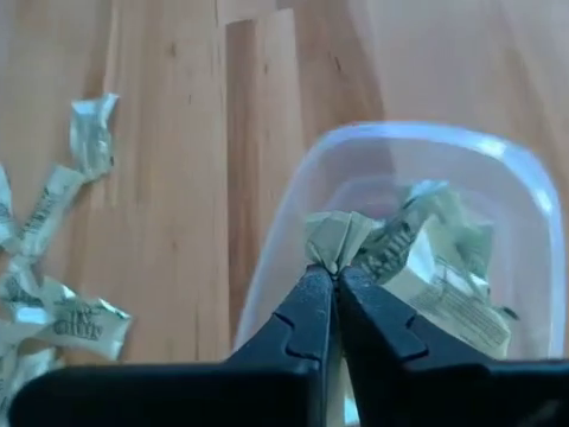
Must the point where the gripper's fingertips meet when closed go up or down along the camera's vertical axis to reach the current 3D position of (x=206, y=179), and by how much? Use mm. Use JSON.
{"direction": "up", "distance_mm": 38}

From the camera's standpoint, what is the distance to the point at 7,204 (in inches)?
9.71

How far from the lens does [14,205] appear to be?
0.807ft

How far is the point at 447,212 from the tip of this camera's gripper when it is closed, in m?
0.069

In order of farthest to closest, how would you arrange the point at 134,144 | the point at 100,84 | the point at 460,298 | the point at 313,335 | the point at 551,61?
the point at 100,84
the point at 134,144
the point at 551,61
the point at 460,298
the point at 313,335

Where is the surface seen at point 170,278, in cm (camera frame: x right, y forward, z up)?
(-5.9, 20.2, -3.4)

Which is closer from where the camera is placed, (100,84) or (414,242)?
(414,242)

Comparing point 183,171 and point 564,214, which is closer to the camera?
point 564,214

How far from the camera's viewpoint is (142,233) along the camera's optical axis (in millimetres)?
215

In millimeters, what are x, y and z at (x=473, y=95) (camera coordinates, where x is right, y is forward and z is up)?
(94, 187, 59)

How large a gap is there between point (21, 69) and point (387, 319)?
326 millimetres

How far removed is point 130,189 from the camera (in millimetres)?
227

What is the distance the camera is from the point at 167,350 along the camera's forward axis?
0.190 meters

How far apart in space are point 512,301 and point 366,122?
0.353 ft

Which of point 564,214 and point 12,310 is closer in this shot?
point 564,214

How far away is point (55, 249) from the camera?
0.748 ft

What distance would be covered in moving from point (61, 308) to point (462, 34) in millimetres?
257

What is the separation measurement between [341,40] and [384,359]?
198 mm

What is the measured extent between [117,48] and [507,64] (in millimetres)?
243

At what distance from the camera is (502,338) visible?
0.433ft

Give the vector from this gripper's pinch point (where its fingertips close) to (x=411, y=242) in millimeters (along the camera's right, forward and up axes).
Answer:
(30, 26, 9)

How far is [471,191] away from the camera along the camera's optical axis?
0.168 meters

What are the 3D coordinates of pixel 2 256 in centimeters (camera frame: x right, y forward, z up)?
(-16.9, 23.6, -2.6)

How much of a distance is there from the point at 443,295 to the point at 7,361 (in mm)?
217

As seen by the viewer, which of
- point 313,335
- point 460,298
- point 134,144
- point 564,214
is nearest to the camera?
point 313,335

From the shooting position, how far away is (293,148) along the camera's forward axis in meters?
0.206

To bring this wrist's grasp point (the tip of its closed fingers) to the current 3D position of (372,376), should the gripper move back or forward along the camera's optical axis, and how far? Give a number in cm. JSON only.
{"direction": "back", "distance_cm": 3.7}
